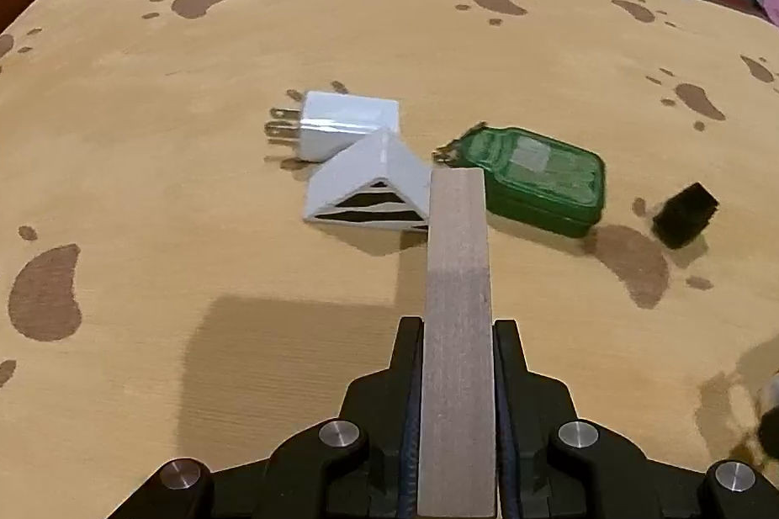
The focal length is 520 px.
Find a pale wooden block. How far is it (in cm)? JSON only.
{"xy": [454, 496], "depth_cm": 8.4}
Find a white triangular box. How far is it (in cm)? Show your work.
Location: (375, 185)
Opposite edges: (364, 227), (374, 132)
Apparent span = √((374 − 364)² + (227 − 132)²) = 96 px
Actual span ≈ 3.7 cm
Depth = focal length × actual span / apparent span = 520 × 3.7 / 96 = 20.0 cm
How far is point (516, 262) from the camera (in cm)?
20.8
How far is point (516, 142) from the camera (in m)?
0.23
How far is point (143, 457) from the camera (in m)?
0.12
